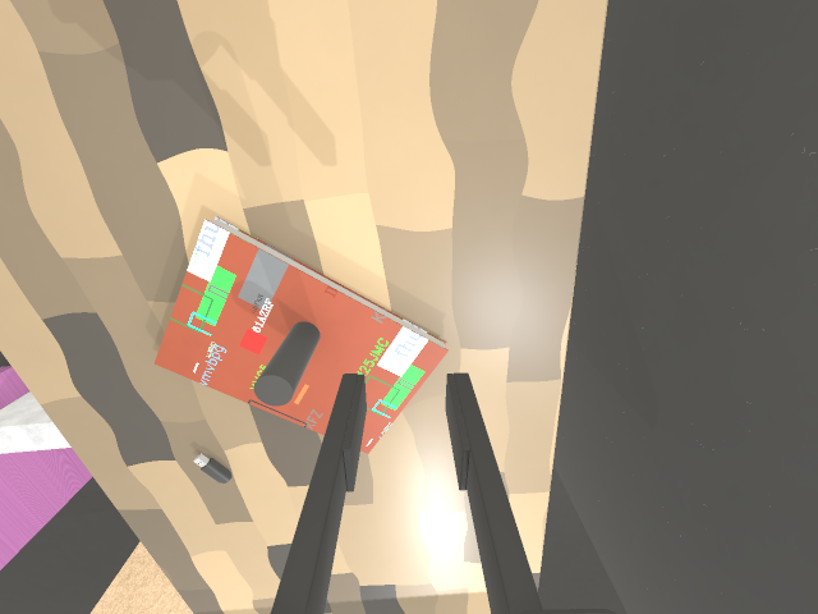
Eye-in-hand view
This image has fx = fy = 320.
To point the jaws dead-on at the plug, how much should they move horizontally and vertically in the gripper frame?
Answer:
left: 214 mm, then down: 223 mm
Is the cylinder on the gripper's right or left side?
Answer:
left
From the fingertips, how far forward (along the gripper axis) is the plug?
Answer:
155 mm
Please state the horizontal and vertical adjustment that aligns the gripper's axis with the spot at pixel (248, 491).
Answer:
left: 191 mm, then down: 276 mm
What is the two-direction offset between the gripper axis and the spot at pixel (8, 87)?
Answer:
left: 270 mm, then up: 135 mm
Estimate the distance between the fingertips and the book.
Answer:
193 mm
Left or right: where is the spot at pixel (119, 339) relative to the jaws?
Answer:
left
